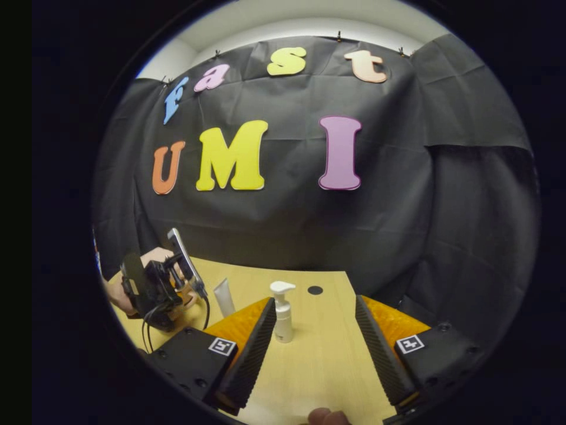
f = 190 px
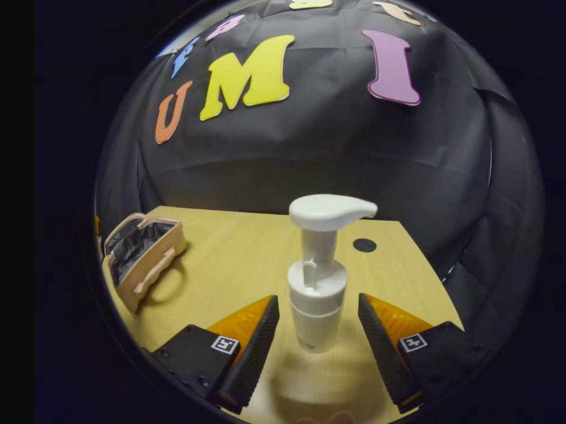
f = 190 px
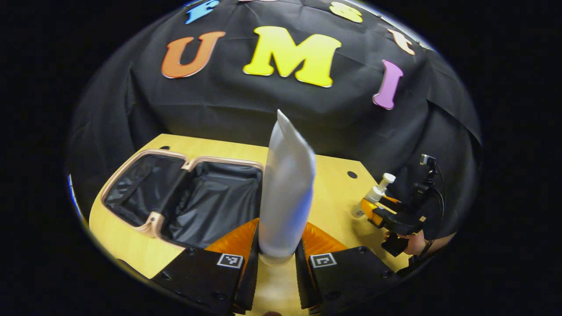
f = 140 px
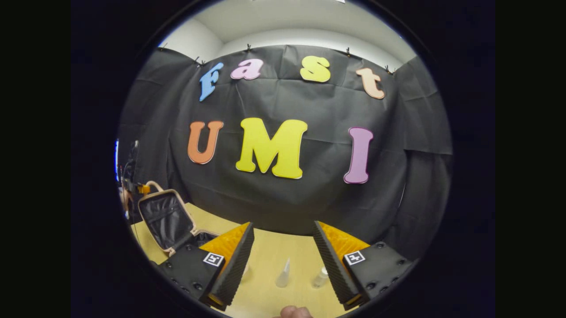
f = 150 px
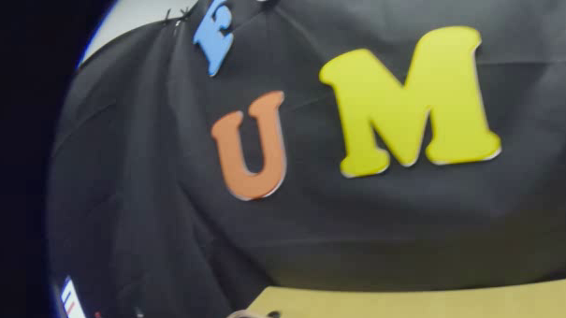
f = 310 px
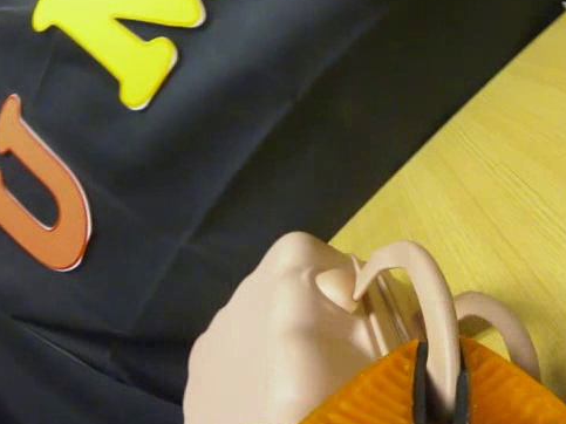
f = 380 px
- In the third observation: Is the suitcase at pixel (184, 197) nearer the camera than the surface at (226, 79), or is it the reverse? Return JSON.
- {"result": "suitcase at pixel (184, 197)"}
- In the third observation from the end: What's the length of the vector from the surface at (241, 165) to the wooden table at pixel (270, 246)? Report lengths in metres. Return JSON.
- {"result_m": 0.506}
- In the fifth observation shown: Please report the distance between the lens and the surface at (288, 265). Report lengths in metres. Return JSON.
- {"result_m": 0.908}
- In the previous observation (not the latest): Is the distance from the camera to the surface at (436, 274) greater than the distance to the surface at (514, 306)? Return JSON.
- {"result": true}
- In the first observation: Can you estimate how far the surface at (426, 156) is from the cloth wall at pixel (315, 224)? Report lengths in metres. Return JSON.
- {"result_m": 0.599}
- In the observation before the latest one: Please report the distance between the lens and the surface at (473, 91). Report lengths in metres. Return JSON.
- {"result_m": 0.528}
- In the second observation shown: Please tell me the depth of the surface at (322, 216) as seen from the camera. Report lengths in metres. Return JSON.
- {"result_m": 0.097}
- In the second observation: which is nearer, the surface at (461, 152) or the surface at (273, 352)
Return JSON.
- {"result": "surface at (273, 352)"}
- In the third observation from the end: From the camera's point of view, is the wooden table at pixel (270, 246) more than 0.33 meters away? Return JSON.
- {"result": true}
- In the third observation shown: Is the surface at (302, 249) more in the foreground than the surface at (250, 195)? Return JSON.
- {"result": true}
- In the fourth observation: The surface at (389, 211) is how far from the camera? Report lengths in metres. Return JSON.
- {"result_m": 0.645}
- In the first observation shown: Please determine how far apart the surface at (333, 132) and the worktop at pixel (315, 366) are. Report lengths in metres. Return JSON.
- {"result_m": 0.838}
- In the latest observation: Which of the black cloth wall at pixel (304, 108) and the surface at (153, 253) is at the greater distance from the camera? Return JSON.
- {"result": "surface at (153, 253)"}
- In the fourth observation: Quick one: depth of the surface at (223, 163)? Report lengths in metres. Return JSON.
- {"result_m": 0.793}
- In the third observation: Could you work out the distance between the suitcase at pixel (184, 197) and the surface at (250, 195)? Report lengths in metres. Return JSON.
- {"result_m": 0.175}
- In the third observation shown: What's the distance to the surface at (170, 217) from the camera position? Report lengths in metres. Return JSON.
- {"result_m": 0.205}
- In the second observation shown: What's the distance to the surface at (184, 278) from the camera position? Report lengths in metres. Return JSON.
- {"result_m": 0.350}
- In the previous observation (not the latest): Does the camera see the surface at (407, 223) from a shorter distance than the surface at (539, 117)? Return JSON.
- {"result": false}
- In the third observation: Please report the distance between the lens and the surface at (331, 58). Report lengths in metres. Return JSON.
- {"result_m": 0.373}
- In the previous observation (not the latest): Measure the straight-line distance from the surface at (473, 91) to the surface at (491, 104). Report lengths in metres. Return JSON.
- {"result_m": 0.047}
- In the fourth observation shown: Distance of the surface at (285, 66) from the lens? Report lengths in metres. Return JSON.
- {"result_m": 0.648}
